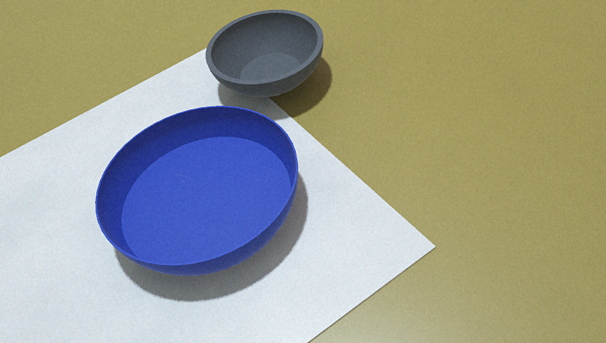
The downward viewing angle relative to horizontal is 48°.
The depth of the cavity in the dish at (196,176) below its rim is 2.2 cm.
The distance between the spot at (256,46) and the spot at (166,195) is 15.2 cm.
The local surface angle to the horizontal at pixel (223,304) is 0°.
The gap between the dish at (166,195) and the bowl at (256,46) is 2.0 cm.
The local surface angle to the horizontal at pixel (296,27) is 68°.
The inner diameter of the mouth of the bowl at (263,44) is 8.0 cm.
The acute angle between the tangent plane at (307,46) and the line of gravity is 38°.
